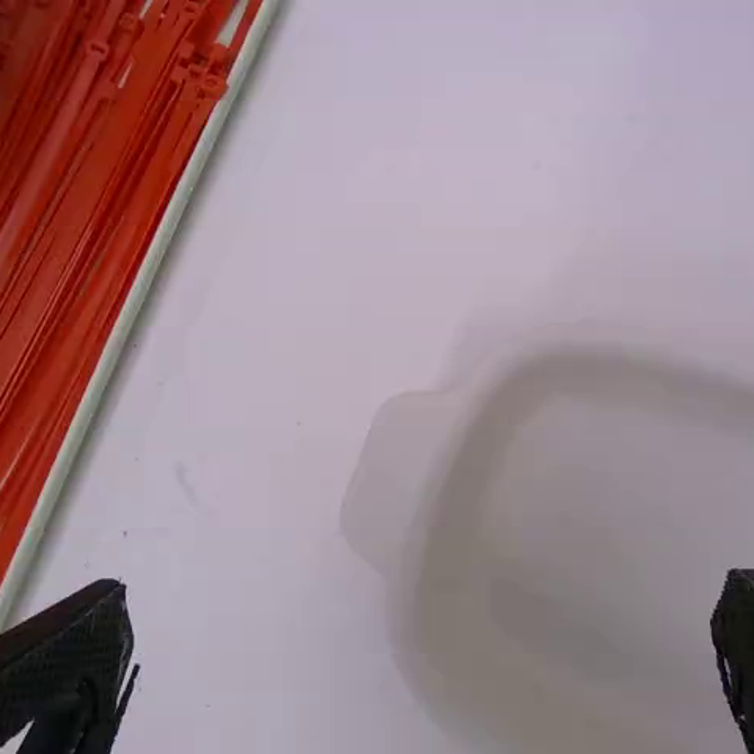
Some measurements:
side offset from the fingertips to the shallow translucent container near (608, 519)	right 68 mm
the shallow translucent container near (608, 519) forward distance from tips along the tool axis	114 mm
